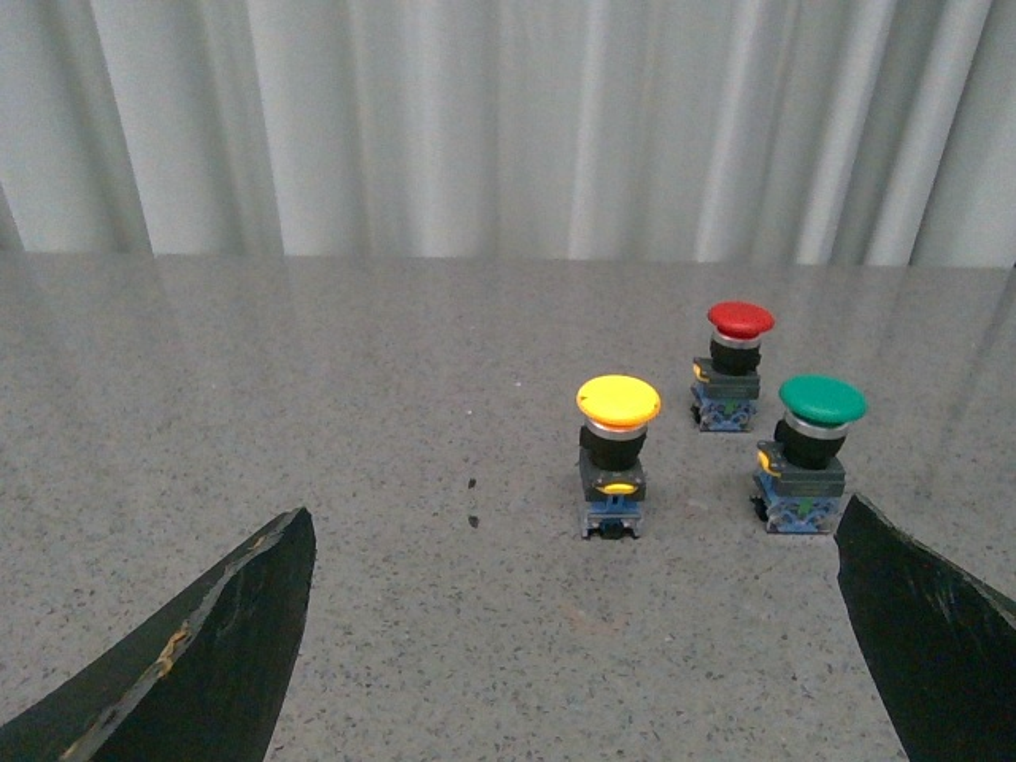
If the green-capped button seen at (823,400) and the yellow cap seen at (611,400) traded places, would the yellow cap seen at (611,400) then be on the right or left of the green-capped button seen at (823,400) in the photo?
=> Right
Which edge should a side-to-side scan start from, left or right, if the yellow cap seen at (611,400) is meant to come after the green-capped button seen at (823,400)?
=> Right
